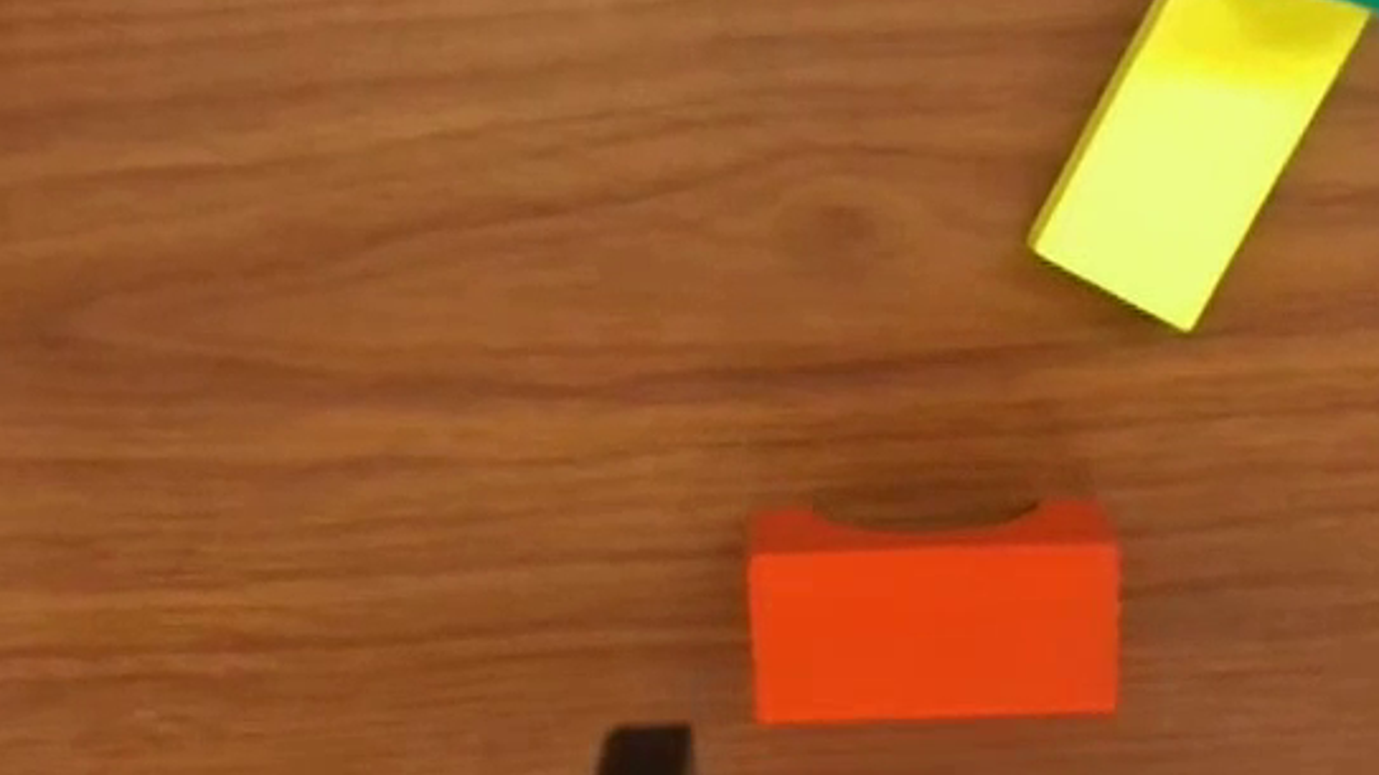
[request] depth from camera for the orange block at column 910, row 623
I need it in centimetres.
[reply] 31.2
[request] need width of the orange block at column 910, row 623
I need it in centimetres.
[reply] 3.2
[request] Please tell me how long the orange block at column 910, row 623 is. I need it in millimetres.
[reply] 61
